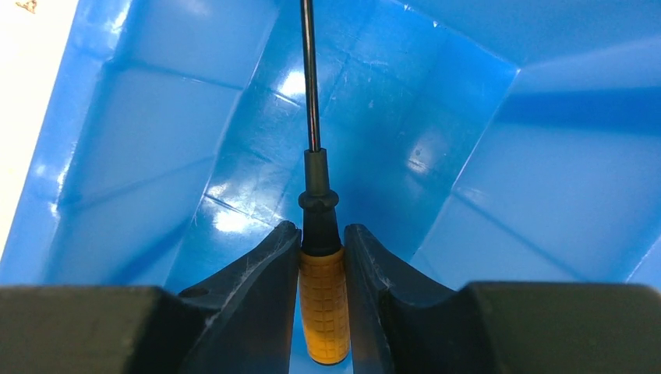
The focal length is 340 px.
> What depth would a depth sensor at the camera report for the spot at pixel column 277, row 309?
The spot at pixel column 277, row 309 is at a depth of 8.8 centimeters.
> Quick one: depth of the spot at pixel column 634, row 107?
The picture puts the spot at pixel column 634, row 107 at a depth of 10.4 centimeters.
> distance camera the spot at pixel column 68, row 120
From where the picture was taken, the spot at pixel column 68, row 120 is about 7.4 centimeters away.
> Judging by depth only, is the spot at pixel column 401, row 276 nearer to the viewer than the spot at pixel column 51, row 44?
yes
